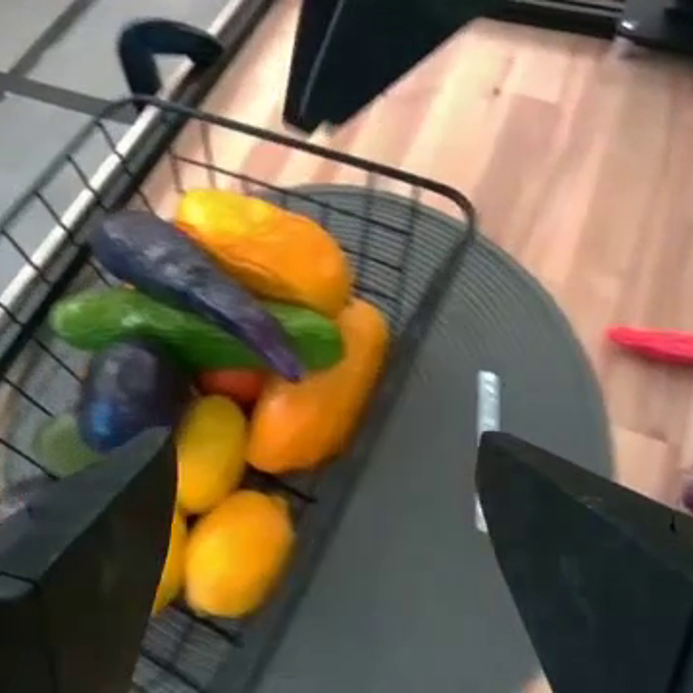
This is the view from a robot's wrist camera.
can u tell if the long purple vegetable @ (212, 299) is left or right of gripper Left.
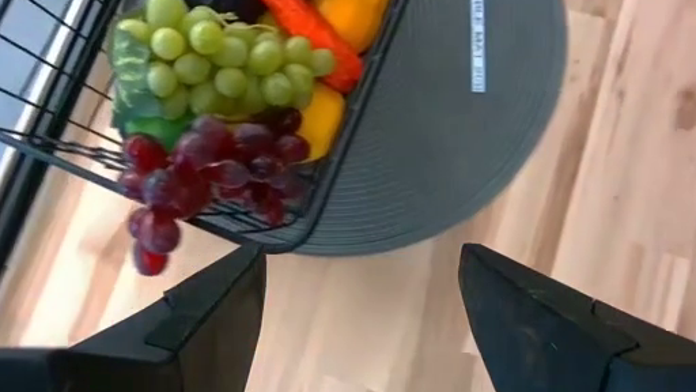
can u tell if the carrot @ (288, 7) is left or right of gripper Left.
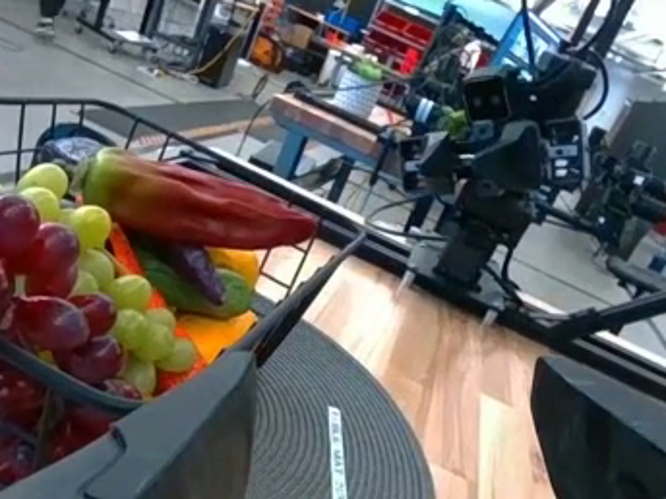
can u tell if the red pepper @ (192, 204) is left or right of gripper Left.
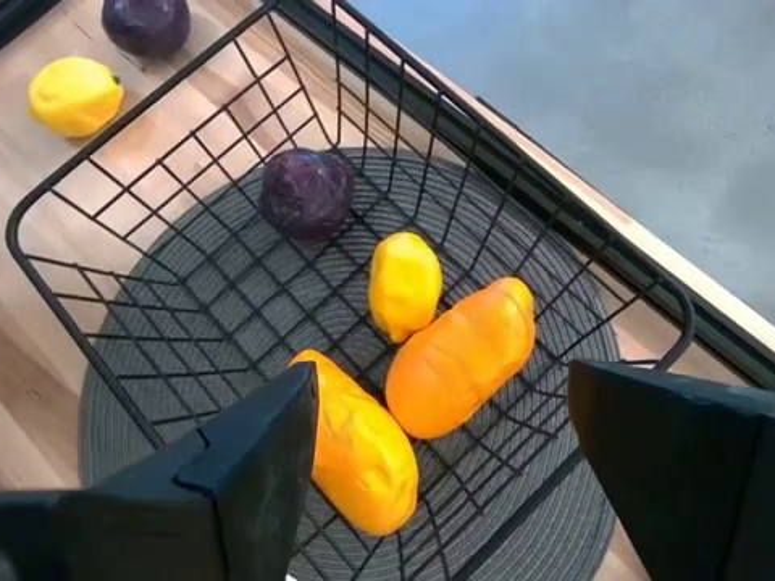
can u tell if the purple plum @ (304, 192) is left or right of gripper Left.
